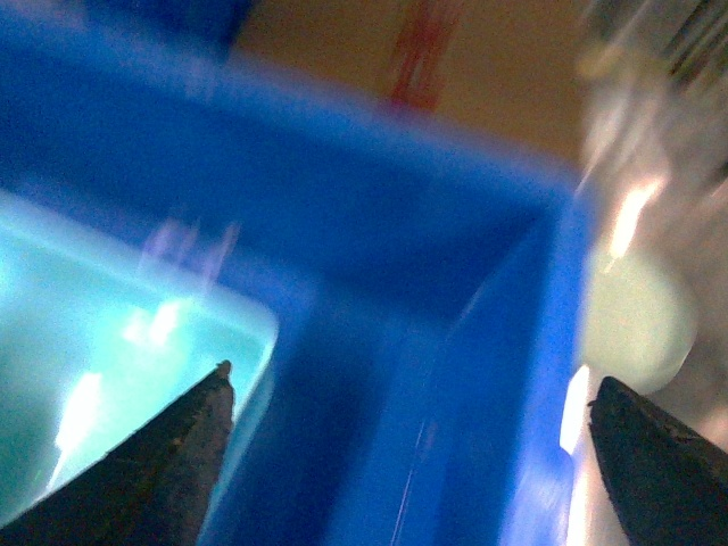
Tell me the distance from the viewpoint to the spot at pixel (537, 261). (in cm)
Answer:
Around 22.2 centimeters.
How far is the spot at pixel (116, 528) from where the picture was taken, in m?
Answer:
Maybe 0.062 meters.
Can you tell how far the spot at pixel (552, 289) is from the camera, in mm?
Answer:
Its depth is about 203 millimeters.
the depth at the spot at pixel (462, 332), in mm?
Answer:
Somewhere near 322 millimeters.
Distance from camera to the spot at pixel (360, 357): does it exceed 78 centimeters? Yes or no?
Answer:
no
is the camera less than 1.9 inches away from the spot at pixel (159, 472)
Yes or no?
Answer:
no
